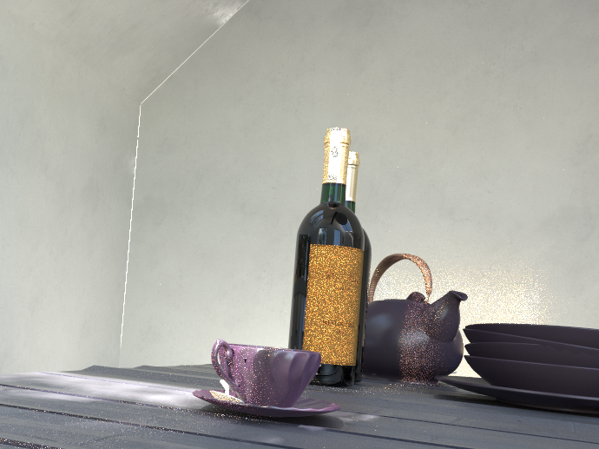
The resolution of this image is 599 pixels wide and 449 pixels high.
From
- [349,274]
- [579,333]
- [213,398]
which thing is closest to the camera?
[213,398]

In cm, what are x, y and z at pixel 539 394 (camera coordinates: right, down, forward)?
(27, 20, 90)

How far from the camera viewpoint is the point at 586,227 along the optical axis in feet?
14.9

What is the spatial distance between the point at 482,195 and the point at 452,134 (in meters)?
0.41

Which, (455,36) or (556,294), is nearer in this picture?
(556,294)

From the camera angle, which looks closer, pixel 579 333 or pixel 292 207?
pixel 579 333

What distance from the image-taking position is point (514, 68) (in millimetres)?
4770

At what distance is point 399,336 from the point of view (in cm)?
129

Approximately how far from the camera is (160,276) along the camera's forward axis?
16.7 feet

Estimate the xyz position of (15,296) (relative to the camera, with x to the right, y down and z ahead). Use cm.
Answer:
(-151, 38, 387)

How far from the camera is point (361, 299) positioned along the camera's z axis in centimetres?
113

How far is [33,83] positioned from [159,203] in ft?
4.53

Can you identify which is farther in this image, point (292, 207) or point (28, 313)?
point (292, 207)

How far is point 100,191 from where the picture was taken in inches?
188

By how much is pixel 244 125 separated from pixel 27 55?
1585 mm

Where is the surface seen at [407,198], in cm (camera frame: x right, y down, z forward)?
(64, -15, 479)

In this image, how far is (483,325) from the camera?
3.27ft

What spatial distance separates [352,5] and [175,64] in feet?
3.98

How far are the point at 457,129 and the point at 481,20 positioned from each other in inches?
26.1

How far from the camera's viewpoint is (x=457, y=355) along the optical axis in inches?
52.5

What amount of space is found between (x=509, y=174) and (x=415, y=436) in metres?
4.27

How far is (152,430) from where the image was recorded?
445 mm

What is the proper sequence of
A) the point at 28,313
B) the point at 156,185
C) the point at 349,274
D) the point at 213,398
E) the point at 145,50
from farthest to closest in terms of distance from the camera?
the point at 156,185
the point at 145,50
the point at 28,313
the point at 349,274
the point at 213,398
